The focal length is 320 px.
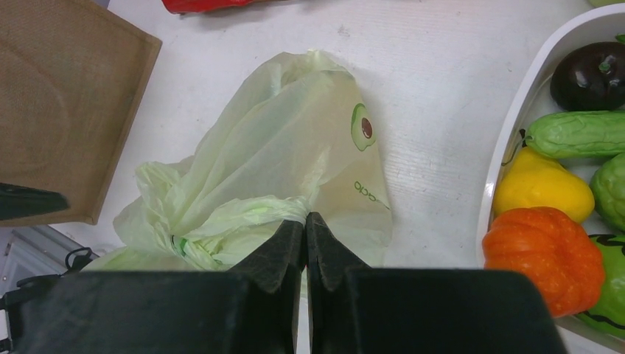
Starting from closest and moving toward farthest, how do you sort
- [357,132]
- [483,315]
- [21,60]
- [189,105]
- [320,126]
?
[483,315] < [320,126] < [357,132] < [21,60] < [189,105]

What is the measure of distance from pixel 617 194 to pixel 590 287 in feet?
0.302

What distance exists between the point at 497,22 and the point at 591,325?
0.316m

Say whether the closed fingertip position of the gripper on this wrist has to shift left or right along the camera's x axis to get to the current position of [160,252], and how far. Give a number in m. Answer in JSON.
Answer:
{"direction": "left", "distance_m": 0.092}

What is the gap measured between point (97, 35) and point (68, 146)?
168 millimetres

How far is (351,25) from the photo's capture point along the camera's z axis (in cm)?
42.4

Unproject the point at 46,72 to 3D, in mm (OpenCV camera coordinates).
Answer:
(-344, -135, 411)

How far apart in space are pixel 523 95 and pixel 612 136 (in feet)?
0.269

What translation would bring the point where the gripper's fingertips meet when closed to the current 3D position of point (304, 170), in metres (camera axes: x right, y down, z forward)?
(-0.002, -0.023, 0.129)

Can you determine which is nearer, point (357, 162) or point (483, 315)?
point (483, 315)

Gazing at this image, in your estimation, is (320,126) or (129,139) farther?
(129,139)

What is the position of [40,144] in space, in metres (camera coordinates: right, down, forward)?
(-0.368, -0.044, 0.431)

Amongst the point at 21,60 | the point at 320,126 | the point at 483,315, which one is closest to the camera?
the point at 483,315

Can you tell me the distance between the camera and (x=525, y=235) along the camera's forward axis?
22.9cm

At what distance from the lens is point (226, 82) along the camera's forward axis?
48.7 cm

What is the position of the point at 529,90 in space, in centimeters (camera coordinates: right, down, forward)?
(19.4, -7.6, 28.0)

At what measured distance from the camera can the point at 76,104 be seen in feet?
1.497

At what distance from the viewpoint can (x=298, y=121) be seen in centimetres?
28.4

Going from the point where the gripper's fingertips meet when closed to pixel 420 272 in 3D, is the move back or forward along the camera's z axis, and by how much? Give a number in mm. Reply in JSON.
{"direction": "back", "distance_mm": 116}

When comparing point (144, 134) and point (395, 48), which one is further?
point (144, 134)

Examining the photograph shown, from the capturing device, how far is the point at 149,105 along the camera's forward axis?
1.766 ft

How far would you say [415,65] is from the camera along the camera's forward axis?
0.390 meters

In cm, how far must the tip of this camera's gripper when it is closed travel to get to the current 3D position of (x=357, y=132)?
19.3

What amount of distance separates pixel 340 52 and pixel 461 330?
43.6 cm

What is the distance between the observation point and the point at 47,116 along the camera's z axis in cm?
42.7

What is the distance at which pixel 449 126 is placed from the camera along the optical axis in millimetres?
368

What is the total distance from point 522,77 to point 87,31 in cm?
56.5
